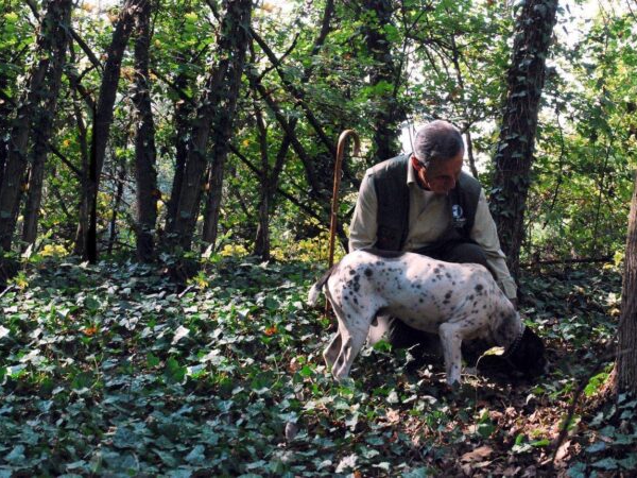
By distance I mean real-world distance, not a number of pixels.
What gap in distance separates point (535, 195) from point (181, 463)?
12.4 metres

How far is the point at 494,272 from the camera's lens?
7003 millimetres

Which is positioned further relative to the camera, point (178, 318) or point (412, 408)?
point (178, 318)

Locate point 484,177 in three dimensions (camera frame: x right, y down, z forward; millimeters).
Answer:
(2489, -917, 13903)

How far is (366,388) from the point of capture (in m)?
6.53

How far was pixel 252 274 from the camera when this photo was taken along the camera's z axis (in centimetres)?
1196

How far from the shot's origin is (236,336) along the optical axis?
7.95m

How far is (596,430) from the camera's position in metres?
5.29

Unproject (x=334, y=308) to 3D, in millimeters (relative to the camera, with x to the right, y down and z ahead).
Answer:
(119, 509, 6706)

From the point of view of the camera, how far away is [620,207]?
1585 centimetres

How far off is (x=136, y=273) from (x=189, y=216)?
4.92ft

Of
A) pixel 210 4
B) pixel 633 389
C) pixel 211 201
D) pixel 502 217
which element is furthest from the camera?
pixel 210 4

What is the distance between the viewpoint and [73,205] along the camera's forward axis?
23805 millimetres

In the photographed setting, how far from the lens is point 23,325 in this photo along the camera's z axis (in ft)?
28.9

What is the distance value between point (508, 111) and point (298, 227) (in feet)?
37.1

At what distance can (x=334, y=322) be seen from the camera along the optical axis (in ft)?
26.6

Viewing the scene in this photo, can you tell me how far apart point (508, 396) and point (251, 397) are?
1.78m

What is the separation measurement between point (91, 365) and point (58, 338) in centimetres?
60

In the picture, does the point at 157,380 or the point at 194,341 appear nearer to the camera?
the point at 157,380

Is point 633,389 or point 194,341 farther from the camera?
point 194,341

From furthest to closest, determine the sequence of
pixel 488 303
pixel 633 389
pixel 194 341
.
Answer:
1. pixel 194 341
2. pixel 488 303
3. pixel 633 389

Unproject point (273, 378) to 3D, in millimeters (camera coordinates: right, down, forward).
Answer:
(-325, 1004, 6566)

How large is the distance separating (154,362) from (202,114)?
17.5 ft
